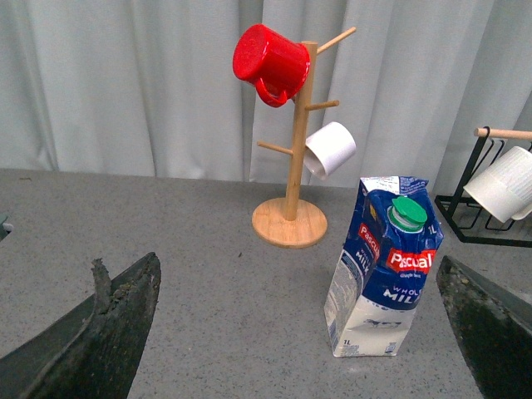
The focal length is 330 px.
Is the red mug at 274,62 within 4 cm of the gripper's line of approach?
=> yes
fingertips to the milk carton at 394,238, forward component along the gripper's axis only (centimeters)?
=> ~14.4 cm
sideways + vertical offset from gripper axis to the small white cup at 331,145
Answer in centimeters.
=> right: 8.9 cm / down: 10.5 cm
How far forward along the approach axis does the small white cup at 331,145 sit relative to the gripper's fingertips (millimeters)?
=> ~397 mm
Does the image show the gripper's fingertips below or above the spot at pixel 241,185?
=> below
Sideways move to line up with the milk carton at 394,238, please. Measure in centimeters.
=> right: 9.7 cm
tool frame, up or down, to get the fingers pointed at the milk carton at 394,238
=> down
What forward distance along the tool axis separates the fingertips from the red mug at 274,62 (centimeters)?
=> ~33.0 cm
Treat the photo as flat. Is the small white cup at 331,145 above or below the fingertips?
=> above
